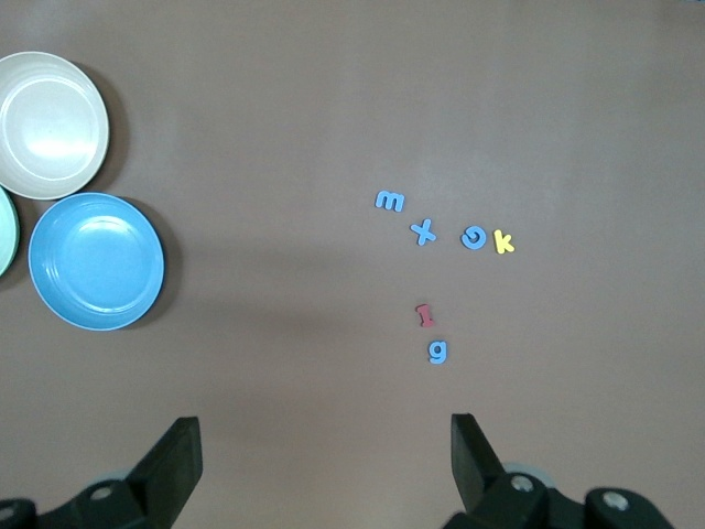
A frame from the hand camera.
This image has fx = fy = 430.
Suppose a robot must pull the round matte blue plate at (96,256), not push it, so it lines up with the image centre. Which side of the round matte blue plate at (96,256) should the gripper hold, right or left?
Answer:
right
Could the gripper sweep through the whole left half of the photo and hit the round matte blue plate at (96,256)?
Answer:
yes
